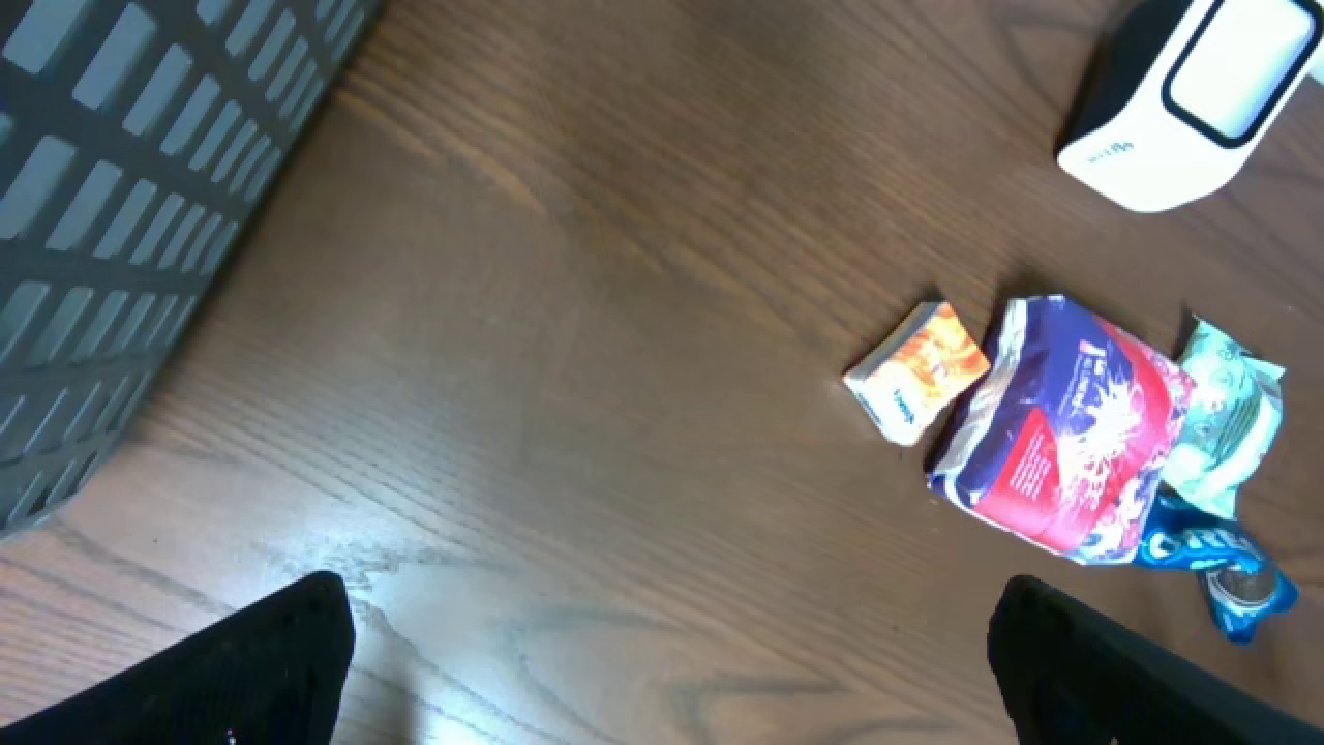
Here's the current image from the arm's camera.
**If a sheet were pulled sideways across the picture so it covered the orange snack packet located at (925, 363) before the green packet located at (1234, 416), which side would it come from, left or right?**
Left.

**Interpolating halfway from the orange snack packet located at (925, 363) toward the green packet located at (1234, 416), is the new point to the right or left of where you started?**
Right.

